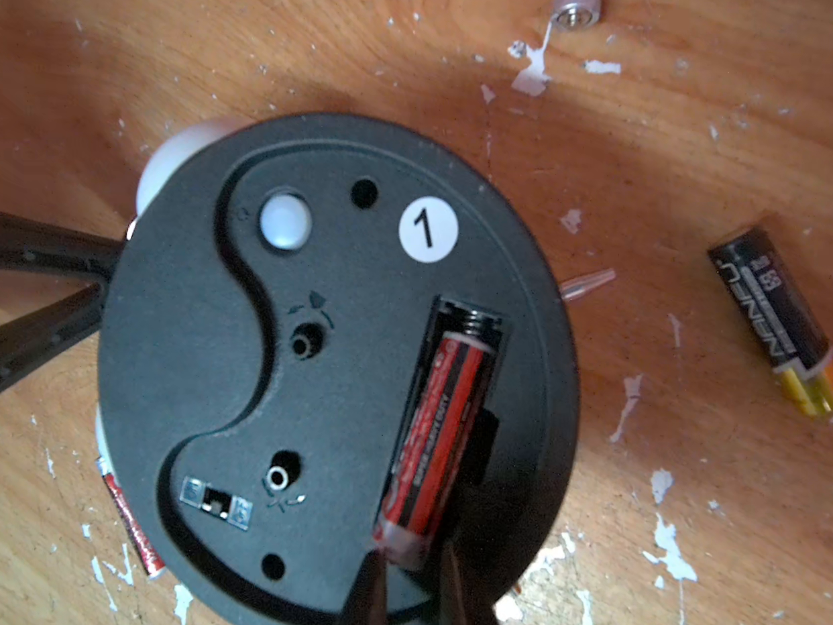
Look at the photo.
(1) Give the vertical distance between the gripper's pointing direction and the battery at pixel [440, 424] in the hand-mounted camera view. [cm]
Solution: 2.6 cm up
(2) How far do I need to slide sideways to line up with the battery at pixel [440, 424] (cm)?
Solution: 0.4 cm right
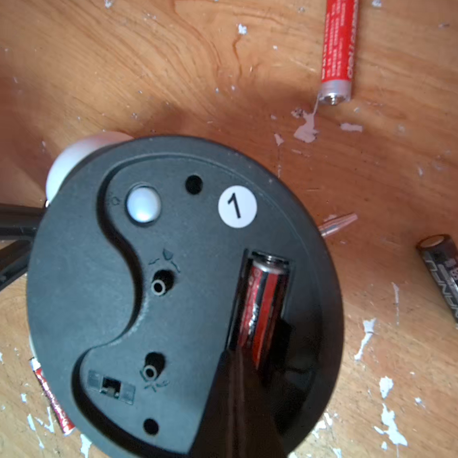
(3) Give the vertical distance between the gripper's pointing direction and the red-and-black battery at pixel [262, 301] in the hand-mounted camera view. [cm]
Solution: 2.2 cm up
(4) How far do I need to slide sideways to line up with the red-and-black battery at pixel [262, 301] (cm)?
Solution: 0.8 cm right
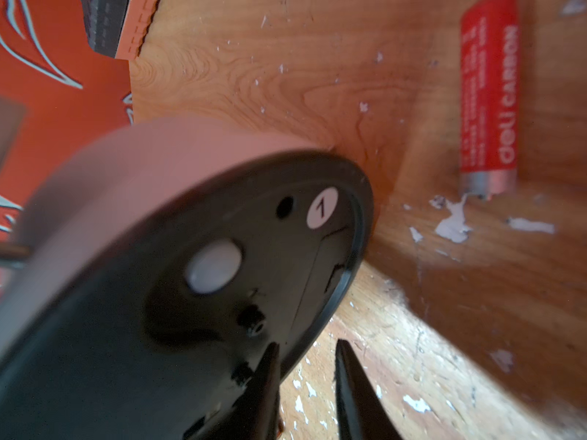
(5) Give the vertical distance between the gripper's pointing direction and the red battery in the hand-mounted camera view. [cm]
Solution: 8.3 cm up
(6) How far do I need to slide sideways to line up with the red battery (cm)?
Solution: 4.8 cm right
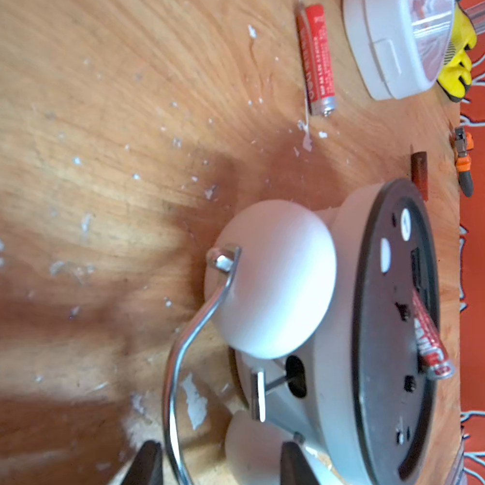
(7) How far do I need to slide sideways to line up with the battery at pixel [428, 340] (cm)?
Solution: 9.2 cm right
